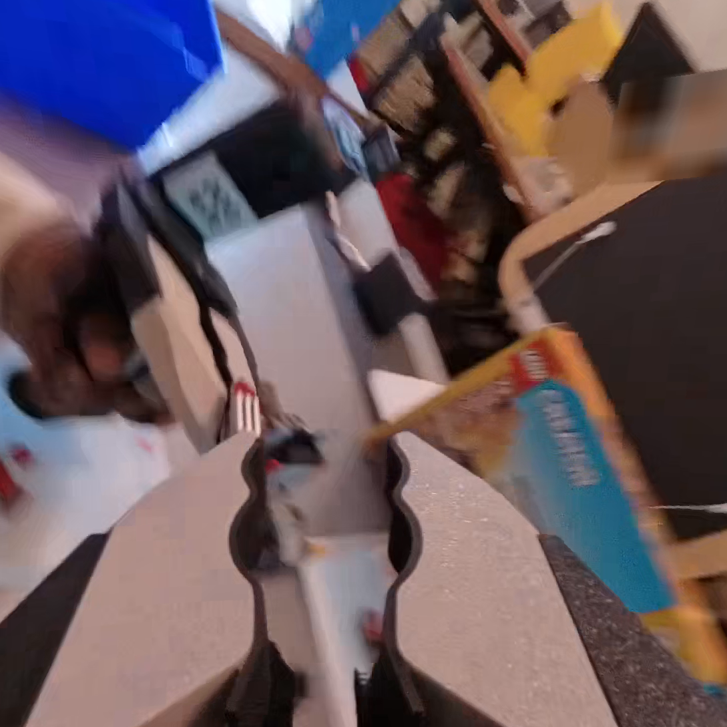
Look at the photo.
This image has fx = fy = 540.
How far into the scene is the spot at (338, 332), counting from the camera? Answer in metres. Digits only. 0.571
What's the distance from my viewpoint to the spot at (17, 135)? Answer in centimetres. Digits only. 39.1
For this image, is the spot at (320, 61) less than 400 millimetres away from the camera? No
